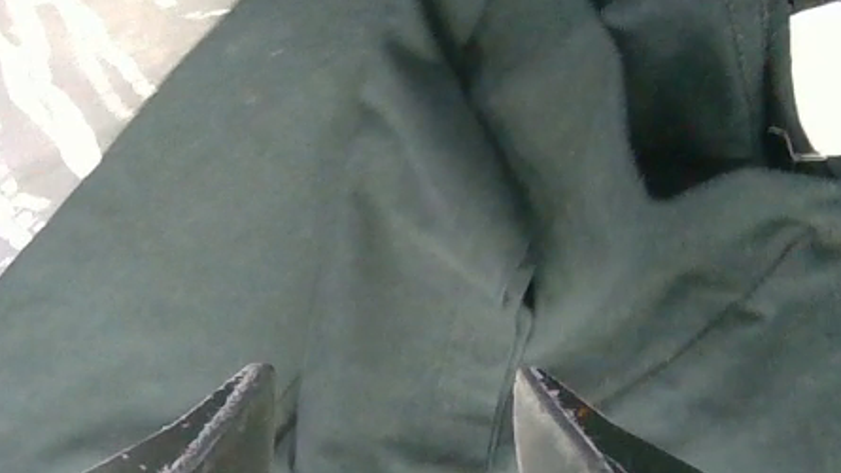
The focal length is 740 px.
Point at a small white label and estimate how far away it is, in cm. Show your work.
Pixel: (828, 33)
Endpoints: (826, 6), (833, 155)
Span in the image = √((833 − 826)² + (155 − 6)²) = 149 px
Physical span ≈ 3.2 cm
Distance from the camera = focal length × physical span / span in the image = 740 × 3.2 / 149 = 15.9 cm
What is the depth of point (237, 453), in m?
0.116
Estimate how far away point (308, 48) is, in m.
0.231
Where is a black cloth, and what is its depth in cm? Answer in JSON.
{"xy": [509, 35], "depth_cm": 19.9}
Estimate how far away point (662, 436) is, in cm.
24.5
